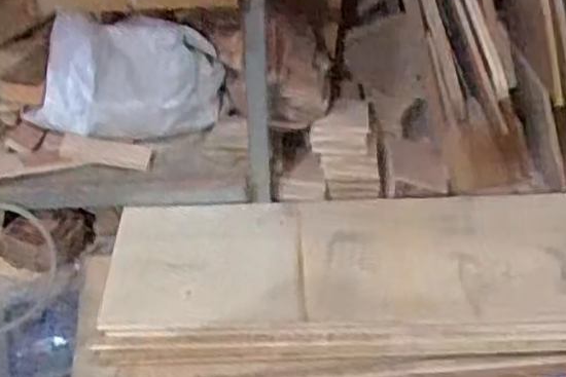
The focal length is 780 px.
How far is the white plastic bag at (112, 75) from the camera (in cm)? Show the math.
Edges: (46, 67), (222, 87)
Actual size ~ 25.9 cm
Size in pixels = sqrt((222 - 46)**2 + (87 - 67)**2) = 177 px
Distance from the camera = focal length * actual size / size in pixels = 780 * 25.9 / 177 = 114.1 cm
